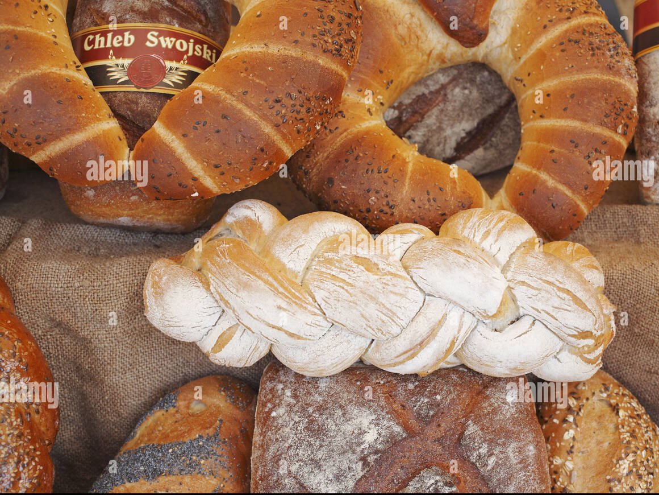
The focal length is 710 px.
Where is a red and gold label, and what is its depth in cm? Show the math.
Location: (144, 57)
Opposite edges: (76, 54), (216, 58)
Span in the image = √((216 - 76)² + (58 - 54)²) = 140 px
Physical span ≈ 11.7 cm
Depth = focal length × physical span / span in the image = 710 × 11.7 / 140 = 59.3 cm
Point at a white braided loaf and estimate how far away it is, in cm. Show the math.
Location: (384, 296)
Opposite edges: (147, 285), (613, 307)
Span in the image = √((613 - 147)² + (307 - 285)²) = 467 px
Physical span ≈ 34.5 cm
Depth = focal length × physical span / span in the image = 710 × 34.5 / 467 = 52.5 cm
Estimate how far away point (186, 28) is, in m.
0.604
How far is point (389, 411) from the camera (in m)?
0.545
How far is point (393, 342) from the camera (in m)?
0.518
